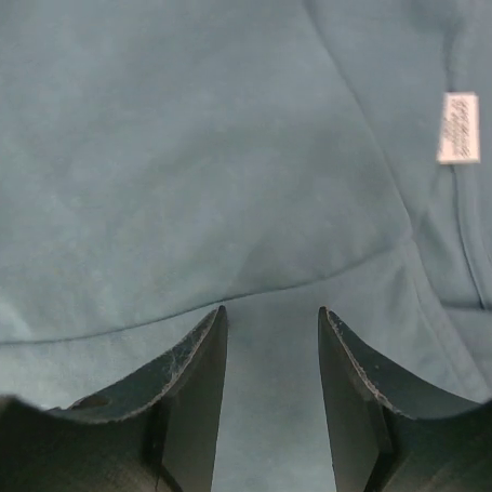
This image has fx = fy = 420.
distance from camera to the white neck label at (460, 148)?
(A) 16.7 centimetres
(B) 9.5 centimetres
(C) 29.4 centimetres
A
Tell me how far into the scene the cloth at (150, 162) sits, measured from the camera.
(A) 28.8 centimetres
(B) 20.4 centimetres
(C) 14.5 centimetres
C
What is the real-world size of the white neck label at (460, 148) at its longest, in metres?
0.027 metres
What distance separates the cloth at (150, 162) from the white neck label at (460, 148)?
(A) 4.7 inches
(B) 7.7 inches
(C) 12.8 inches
A
